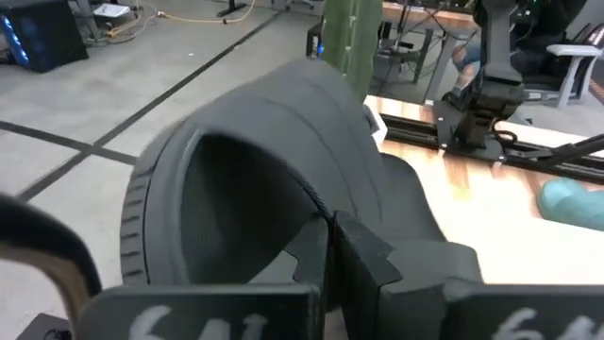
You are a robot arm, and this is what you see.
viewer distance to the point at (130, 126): 214 centimetres
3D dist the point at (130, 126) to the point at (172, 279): 239 centimetres
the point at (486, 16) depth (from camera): 59 centimetres
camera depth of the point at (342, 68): 36 centimetres
